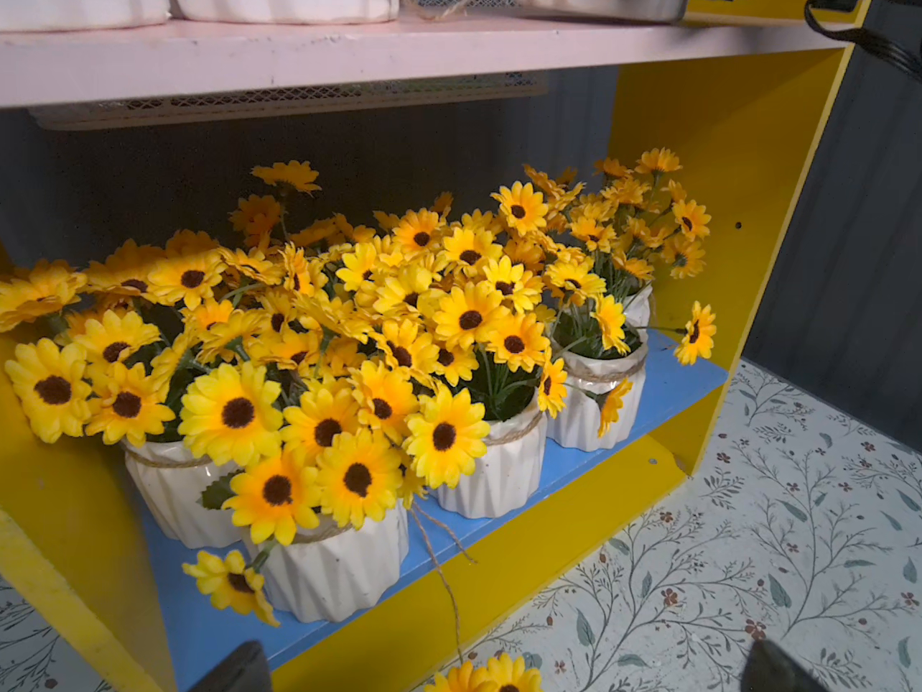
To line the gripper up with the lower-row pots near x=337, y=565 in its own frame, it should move 8.6 cm to the left and 10.1 cm down.
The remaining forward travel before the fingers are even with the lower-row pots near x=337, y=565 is 12.3 cm.
